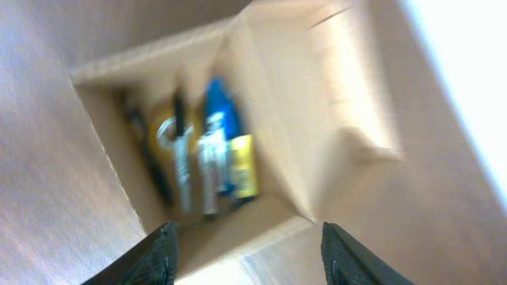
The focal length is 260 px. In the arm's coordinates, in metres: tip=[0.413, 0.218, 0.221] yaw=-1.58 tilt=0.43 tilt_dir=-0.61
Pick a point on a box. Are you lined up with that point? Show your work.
Box: pixel (318, 118)
Where the gripper would land: (206, 156)
Gap right in the image ≈ 0.115 m
Gap up in the image ≈ 0.046 m
Image right, in the arm's axes = (cos(yaw), sin(yaw)) = (cos(-1.58), sin(-1.58)) = (-0.009, -1.000)
Image up, in the arm's axes = (-sin(yaw), cos(yaw)) = (1.000, -0.009)
Move = gap right × image right + gap up × image up = 0.115 × (-0.009, -1.000) + 0.046 × (1.000, -0.009) = (0.045, -0.115) m
Goal = tip + move = (0.413, 0.218) + (0.045, -0.115) = (0.458, 0.103) m
Length of the move = √(0.045² + (-0.115)²) = 0.123 m
Lined up (within 0.02 m)? 0.123 ≥ 0.02, so no
